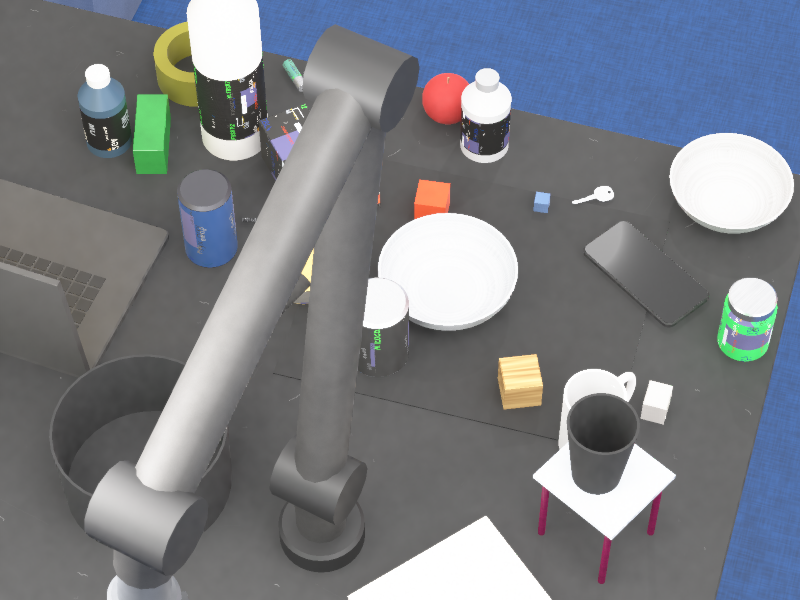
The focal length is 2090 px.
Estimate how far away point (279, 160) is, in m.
2.64
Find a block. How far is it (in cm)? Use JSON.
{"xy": [542, 202], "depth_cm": 265.6}
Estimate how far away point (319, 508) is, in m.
2.26
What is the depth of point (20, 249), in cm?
262.6
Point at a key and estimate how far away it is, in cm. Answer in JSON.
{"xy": [598, 195], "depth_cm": 268.2}
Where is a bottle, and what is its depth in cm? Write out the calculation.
Pixel: (104, 113)
Opposite edges: (81, 115), (126, 106)
Size in pixels = sqrt((126 - 81)^2 + (115 - 106)^2) = 46 px
Actual size: about 5.7 cm
Distance = focal length * actual size / size in pixels = 2090 * 5.7 / 46 = 259.0 cm
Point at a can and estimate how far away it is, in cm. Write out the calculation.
Pixel: (207, 218)
Opposite edges: (181, 222), (233, 214)
Size in pixels = sqrt((233 - 181)^2 + (222 - 214)^2) = 53 px
Actual size: about 6.5 cm
Distance = focal length * actual size / size in pixels = 2090 * 6.5 / 53 = 256.3 cm
